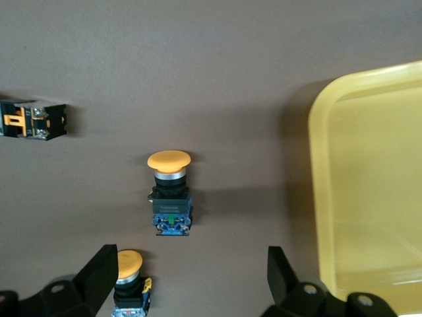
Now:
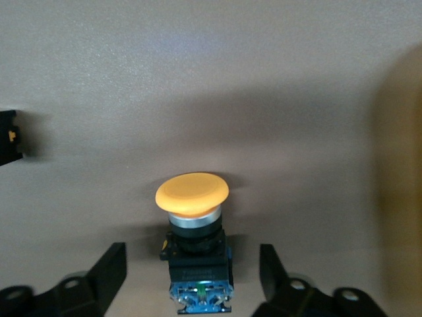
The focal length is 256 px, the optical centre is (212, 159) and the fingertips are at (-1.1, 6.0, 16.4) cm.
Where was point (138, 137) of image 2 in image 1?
[139, 126]
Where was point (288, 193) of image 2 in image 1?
[229, 167]
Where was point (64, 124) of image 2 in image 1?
[94, 114]
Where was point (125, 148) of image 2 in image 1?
[131, 132]
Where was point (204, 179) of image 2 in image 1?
[177, 153]
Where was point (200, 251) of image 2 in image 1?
[171, 195]
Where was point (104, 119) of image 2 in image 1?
[119, 113]
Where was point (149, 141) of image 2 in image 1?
[146, 129]
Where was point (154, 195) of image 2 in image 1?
[146, 161]
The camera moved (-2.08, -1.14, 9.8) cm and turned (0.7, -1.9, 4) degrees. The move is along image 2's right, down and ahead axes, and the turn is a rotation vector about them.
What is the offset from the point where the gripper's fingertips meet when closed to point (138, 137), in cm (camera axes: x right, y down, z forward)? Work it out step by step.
In image 1: (139, 126)
Lens distortion: small
Corrected for the turn = (139, 126) rotated by (-0.7, 1.9, -4) degrees = (146, 134)
Shift in x = 146 - 138 = 8 px, too small to triangulate
Depth ≈ 14.9 cm
Right of the camera = (x - centre x) × depth / focal length = (138 - 212) × 14.9 / 256 = -4.3 cm
Down from the camera = (y - centre y) × depth / focal length = (137 - 159) × 14.9 / 256 = -1.3 cm
Offset = (right, down, depth) - fingertips = (-4.3, -1.3, 14.9) - (-1.1, 6.0, 16.4) = (-3.2, -7.3, -1.5) cm
Would closing now pinch that exact spot? no
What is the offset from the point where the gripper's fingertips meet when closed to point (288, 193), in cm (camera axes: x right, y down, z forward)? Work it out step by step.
In image 1: (229, 167)
Lens distortion: small
Corrected for the turn = (229, 167) rotated by (-0.7, 1.9, -4) degrees = (238, 169)
Shift in x = 238 - 288 = -50 px
Pixels from centre = 238 - 212 = 26 px
Depth = (focal length × move right - pixels from centre × move ahead) / shift = (256 × (-2.08) - 26 × 9.8) / (-50) = (-532.48 - 254.8) / (-50) = -787.28 / (-50) = 15.7 cm
Right of the camera = (x - centre x) × depth / focal length = (288 - 212) × 15.7 / 256 = 4.7 cm
Down from the camera = (y - centre y) × depth / focal length = (193 - 159) × 15.7 / 256 = 2.1 cm
Offset = (right, down, depth) - fingertips = (4.7, 2.1, 15.7) - (-1.1, 6.0, 16.4) = (5.8, -3.9, -0.7) cm
Would closing now pinch that exact spot? no
